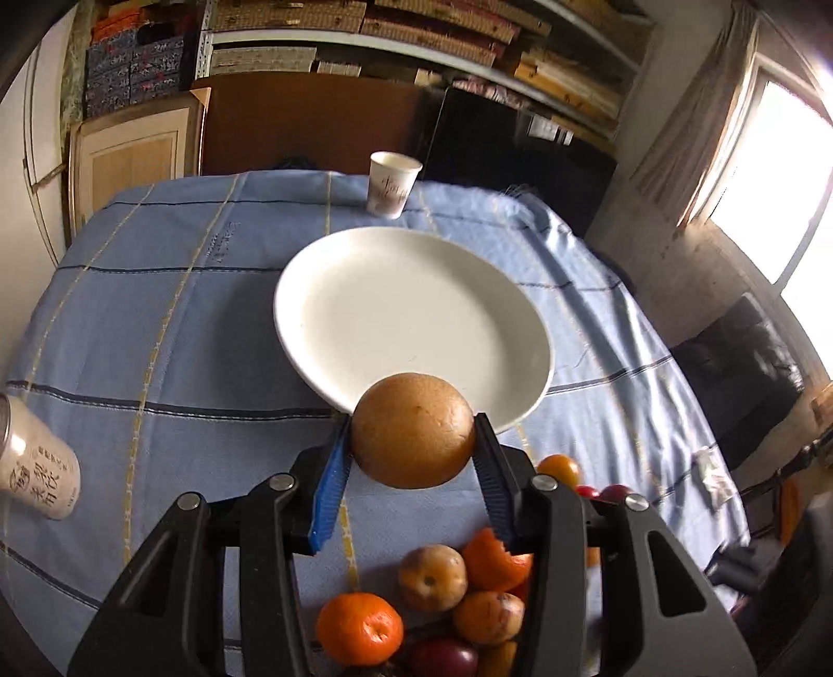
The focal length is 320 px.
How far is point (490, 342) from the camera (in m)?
0.32
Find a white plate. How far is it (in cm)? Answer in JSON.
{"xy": [412, 318], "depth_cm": 30.9}
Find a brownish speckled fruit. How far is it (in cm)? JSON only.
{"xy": [432, 577], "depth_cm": 14.5}
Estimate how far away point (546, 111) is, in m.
1.09
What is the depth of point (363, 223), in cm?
41.2
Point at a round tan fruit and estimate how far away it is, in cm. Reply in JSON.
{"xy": [413, 430], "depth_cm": 10.0}
